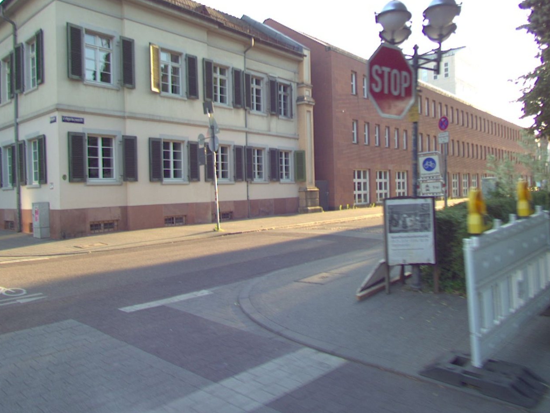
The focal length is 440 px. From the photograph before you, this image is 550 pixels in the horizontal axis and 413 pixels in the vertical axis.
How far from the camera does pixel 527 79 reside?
17.3 meters

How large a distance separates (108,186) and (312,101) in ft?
41.8

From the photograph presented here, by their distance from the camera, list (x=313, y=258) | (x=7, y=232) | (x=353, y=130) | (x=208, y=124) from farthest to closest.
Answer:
(x=353, y=130) → (x=7, y=232) → (x=208, y=124) → (x=313, y=258)

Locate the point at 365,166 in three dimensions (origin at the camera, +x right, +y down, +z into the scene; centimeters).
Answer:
(588, -255, 2862)

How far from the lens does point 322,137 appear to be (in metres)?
26.2

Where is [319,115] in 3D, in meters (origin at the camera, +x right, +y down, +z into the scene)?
(2.65, -5.28, 26.20)

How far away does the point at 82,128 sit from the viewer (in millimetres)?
14321

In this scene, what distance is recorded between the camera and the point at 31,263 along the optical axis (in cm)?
932

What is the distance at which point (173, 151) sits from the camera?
17.3m

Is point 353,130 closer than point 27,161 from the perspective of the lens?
No

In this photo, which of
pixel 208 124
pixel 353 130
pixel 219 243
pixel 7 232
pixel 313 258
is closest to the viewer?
pixel 313 258

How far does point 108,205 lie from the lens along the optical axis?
594 inches

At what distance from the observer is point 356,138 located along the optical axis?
28.1m

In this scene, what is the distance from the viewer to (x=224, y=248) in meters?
10.8

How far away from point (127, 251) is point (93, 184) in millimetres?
4836

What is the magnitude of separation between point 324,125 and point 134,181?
13643 millimetres

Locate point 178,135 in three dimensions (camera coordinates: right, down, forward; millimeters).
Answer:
(-3856, -2749, 17176)

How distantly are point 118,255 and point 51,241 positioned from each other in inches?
177

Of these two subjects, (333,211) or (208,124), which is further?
(333,211)

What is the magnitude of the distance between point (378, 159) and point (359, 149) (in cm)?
254

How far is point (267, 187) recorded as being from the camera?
71.7 feet

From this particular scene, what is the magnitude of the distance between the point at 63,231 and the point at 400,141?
82.9ft

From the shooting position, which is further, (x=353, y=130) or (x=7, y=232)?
(x=353, y=130)
